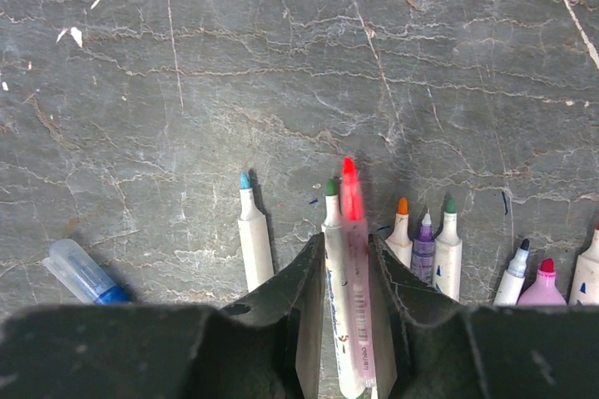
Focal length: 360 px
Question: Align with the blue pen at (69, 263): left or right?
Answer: left

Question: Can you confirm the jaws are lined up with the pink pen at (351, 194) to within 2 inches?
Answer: yes

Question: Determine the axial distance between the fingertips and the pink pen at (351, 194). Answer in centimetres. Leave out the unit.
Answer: 0.8

